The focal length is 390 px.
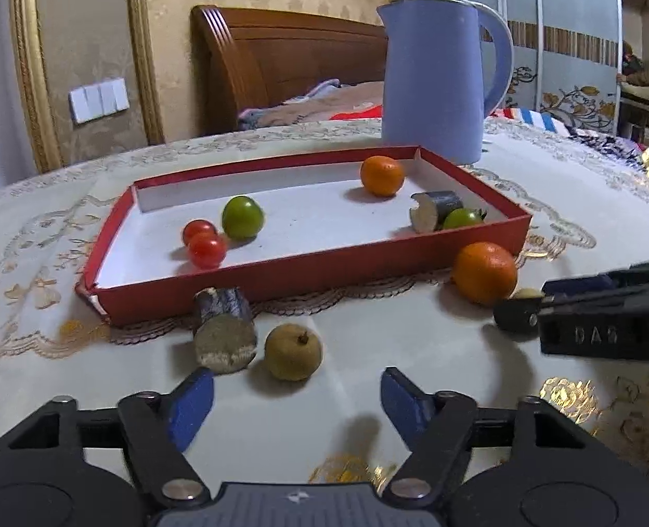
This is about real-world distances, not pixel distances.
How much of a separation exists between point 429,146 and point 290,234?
27.6 cm

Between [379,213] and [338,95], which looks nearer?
[379,213]

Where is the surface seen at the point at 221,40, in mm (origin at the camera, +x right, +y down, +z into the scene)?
(-328, -751, 1116)

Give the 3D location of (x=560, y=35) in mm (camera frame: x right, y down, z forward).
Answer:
(2078, -1982, 2481)

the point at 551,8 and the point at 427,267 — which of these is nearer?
the point at 427,267

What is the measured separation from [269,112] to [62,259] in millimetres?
1068

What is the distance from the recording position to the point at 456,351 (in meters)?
0.20

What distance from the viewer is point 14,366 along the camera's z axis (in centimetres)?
18.5

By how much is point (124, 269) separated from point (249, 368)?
0.490 ft

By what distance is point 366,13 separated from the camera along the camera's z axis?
7.088 ft

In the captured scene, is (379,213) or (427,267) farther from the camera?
(379,213)

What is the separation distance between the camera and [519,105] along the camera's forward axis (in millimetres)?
3039

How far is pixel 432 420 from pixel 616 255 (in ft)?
1.07

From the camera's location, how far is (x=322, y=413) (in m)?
0.17

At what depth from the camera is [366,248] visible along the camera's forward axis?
238 mm

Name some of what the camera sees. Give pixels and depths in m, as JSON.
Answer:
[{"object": "brown longan", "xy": [294, 352], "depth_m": 0.181}, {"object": "wardrobe", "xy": [560, 40], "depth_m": 2.503}]

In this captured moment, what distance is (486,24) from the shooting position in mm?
457

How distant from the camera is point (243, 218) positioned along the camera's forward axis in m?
0.30
